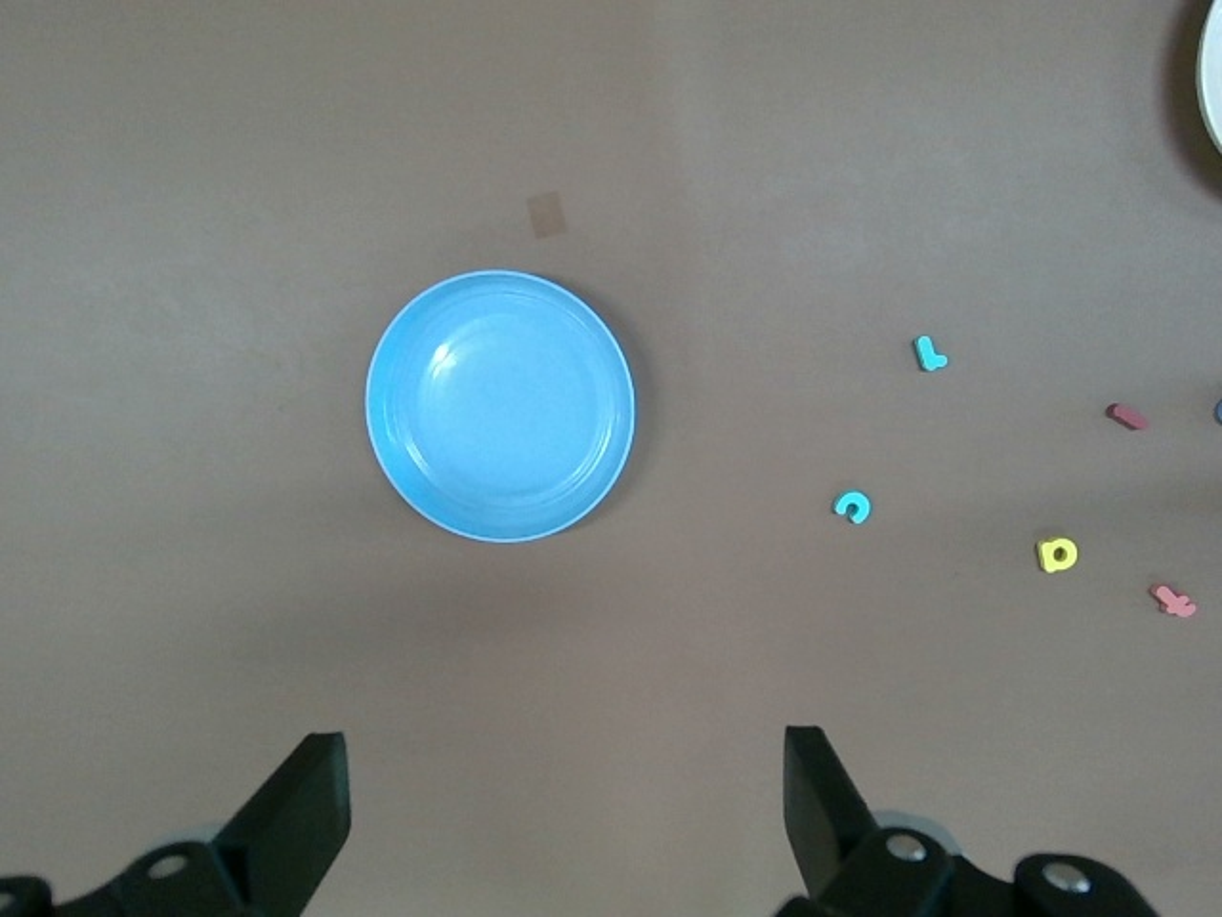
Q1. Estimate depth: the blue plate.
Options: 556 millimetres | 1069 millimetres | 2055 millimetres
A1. 556 millimetres

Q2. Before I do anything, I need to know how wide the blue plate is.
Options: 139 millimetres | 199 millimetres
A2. 199 millimetres

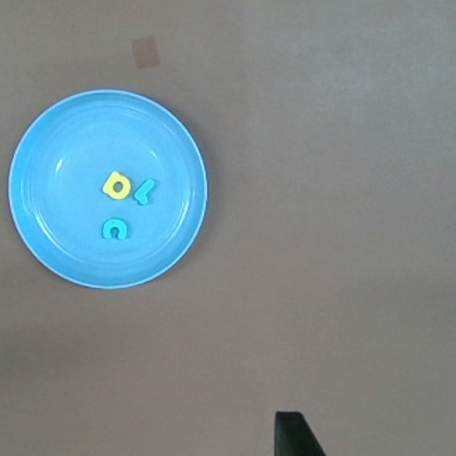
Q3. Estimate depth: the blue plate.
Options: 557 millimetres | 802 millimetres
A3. 557 millimetres

